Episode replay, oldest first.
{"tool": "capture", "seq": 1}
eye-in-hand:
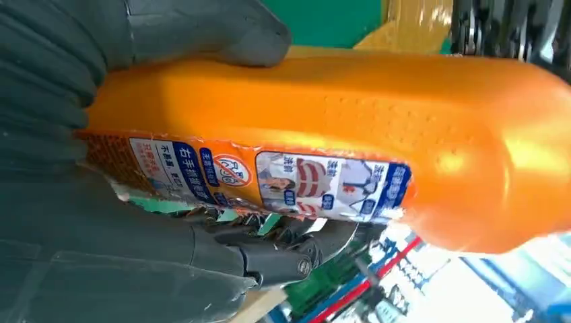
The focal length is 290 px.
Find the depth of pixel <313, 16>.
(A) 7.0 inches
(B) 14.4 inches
B
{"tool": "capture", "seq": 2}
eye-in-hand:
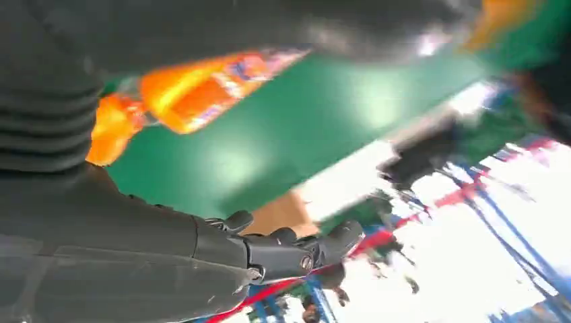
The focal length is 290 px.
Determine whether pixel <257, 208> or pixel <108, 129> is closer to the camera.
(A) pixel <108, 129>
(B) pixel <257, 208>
A
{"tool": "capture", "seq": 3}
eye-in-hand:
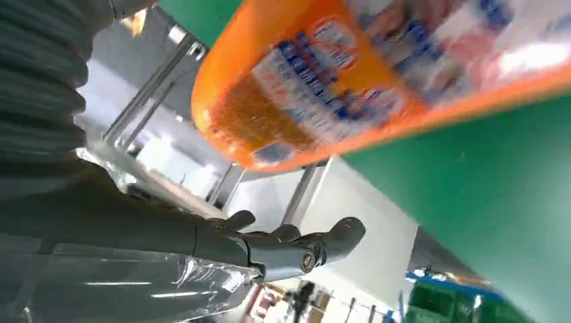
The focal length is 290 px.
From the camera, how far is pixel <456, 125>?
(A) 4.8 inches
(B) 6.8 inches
B
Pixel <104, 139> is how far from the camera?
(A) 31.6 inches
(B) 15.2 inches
A
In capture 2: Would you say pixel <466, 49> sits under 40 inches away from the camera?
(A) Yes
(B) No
A
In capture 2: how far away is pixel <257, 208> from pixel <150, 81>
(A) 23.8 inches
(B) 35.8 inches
A
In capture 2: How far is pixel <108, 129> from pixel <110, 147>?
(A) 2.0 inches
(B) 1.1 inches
B
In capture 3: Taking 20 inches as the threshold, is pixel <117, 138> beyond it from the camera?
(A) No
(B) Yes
B
